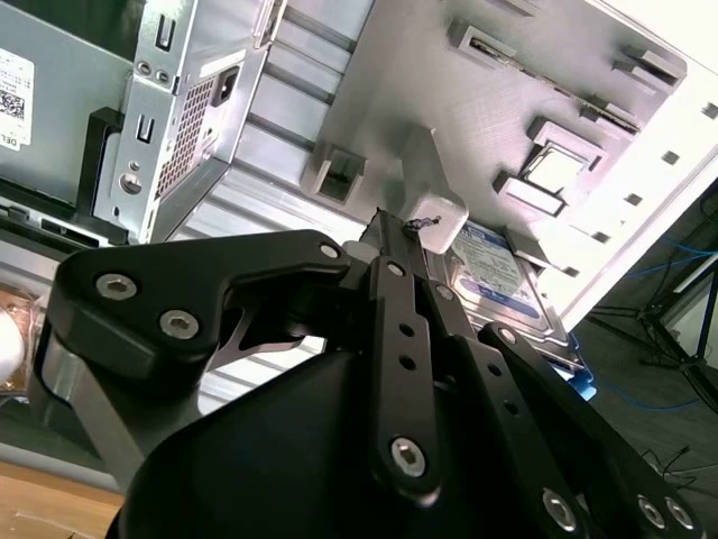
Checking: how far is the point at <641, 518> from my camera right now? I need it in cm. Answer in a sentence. In camera coordinates, the point at <641, 518> has a depth of 7.5 cm.
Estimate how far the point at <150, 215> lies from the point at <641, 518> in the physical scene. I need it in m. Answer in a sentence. The point at <150, 215> lies at a distance from the point at <641, 518> of about 0.204 m.
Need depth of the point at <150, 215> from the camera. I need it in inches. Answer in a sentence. The estimated depth of the point at <150, 215> from the camera is 8.0 in.
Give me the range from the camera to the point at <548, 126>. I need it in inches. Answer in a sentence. Seen from the camera, the point at <548, 126> lies at a depth of 12.5 in.
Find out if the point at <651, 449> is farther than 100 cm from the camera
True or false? True.
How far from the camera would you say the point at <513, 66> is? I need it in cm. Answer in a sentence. Seen from the camera, the point at <513, 66> lies at a depth of 30.7 cm.
